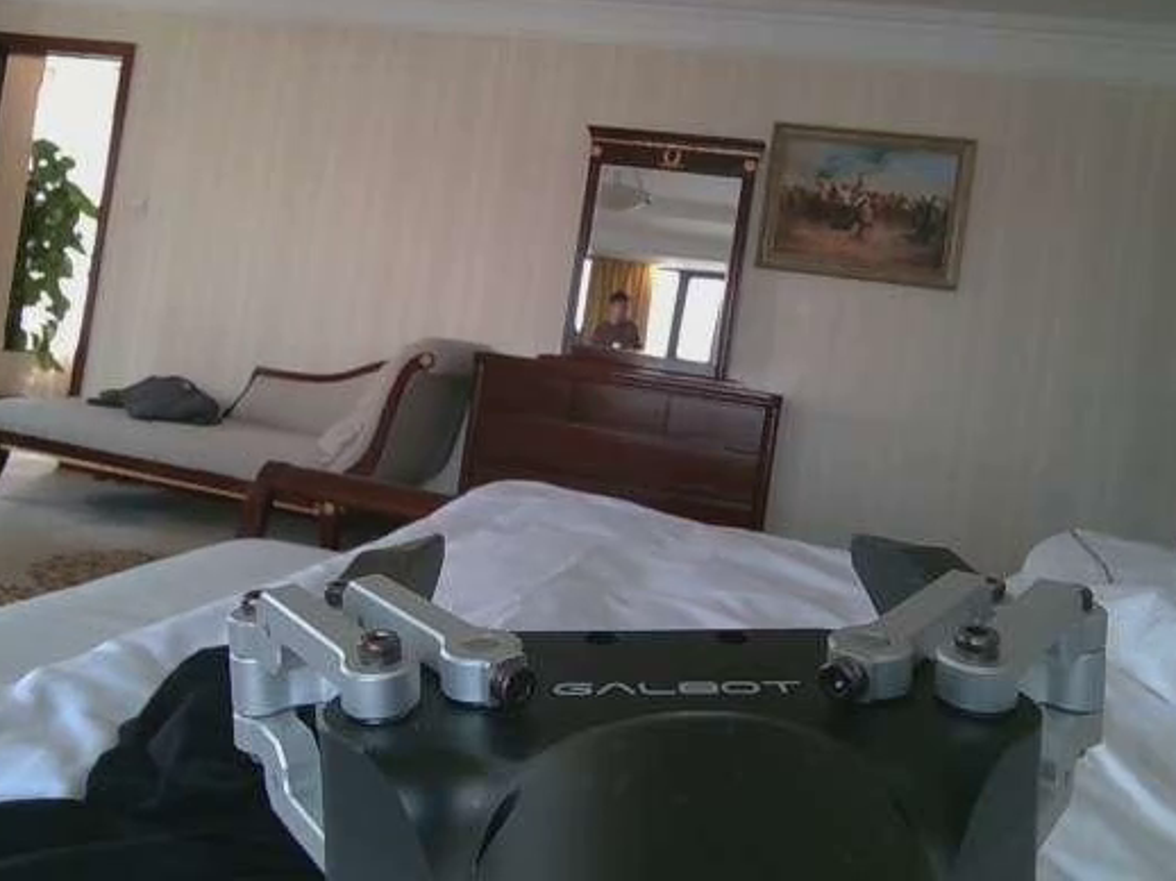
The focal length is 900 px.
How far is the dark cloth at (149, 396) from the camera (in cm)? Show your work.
Actual size ≈ 48.0 cm
Edge pixels: (104, 392), (217, 403)
Size in the image = √((217 − 104)² + (403 − 392)²) = 114 px
Depth = focal length × actual size / size in the image = 900 × 48.0 / 114 = 378.9 cm
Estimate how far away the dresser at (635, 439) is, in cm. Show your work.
Actual size ≈ 111.7 cm
Edge pixels: (471, 416), (772, 458)
Size in the image = √((772 − 471)² + (458 − 416)²) = 304 px
Depth = focal length × actual size / size in the image = 900 × 111.7 / 304 = 330.7 cm
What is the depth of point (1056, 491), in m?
3.386
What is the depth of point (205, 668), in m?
0.560
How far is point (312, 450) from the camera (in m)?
3.432
